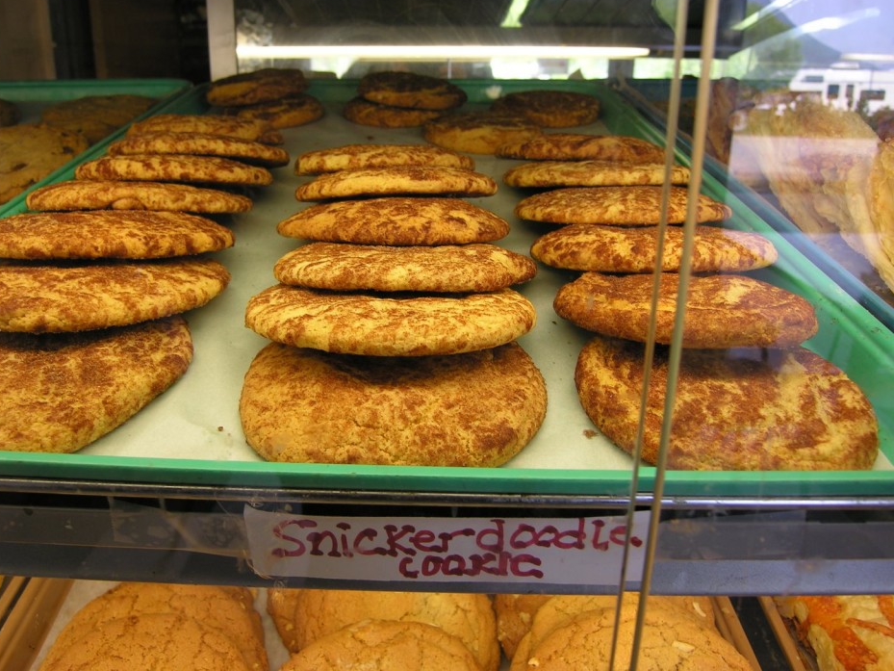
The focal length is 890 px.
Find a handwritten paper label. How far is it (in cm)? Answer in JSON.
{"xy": [445, 548], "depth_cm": 27.9}
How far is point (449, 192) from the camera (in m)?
0.426
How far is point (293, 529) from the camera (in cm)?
28.1
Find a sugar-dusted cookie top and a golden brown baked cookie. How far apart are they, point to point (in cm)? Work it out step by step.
Sugar-dusted cookie top: at (385, 414), depth ~ 33.0 cm
Golden brown baked cookie: at (732, 409), depth ~ 31.2 cm
Offset in the image plane ~ 12.2 cm
Depth offset = 33.0 - 31.2 = 1.8 cm
Straight-line distance = sqrt(offset in the image plane**2 + depth offset**2) = sqrt(12.2**2 + 1.8**2) = 12.3 cm
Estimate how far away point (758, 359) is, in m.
0.322
